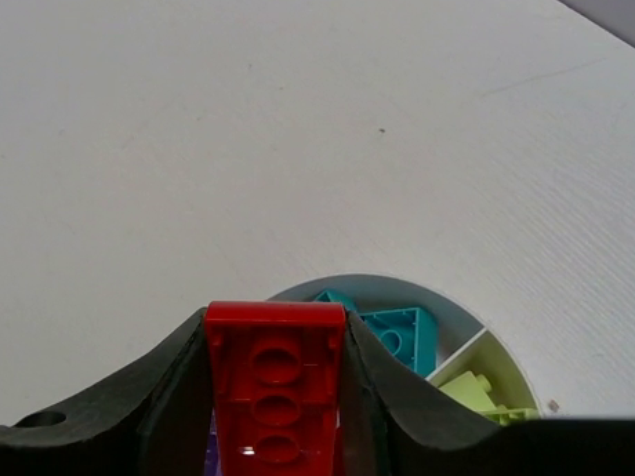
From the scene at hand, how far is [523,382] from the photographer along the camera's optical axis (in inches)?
8.29

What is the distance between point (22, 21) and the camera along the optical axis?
0.51m

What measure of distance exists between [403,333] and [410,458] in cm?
20.2

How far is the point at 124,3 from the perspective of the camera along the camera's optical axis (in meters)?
0.50

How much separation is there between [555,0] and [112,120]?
352 millimetres

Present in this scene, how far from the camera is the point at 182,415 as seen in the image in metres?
0.10

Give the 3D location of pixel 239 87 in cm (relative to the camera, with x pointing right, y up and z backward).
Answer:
(-6.1, 11.7, -42.7)

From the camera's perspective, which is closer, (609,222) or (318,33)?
(609,222)

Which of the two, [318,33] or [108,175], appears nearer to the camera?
[108,175]

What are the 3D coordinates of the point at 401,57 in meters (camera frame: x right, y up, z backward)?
(0.062, 0.135, -0.413)

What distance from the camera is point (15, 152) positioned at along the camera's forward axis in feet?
1.44

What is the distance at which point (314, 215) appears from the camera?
36.6 cm

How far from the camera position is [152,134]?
42.2 centimetres

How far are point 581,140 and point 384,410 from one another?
33.3 cm

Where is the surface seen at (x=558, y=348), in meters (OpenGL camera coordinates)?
(0.135, -0.062, -0.304)

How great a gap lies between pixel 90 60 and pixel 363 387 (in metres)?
0.47

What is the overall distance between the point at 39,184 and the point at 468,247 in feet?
1.07

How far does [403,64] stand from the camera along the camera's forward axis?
1.344 feet

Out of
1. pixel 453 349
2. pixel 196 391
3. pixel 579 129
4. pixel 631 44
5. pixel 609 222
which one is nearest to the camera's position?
pixel 196 391

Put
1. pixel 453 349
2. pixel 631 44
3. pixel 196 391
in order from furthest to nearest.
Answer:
pixel 631 44
pixel 453 349
pixel 196 391

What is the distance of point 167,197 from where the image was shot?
0.39 metres

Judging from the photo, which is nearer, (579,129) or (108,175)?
(579,129)

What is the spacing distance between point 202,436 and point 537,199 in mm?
290
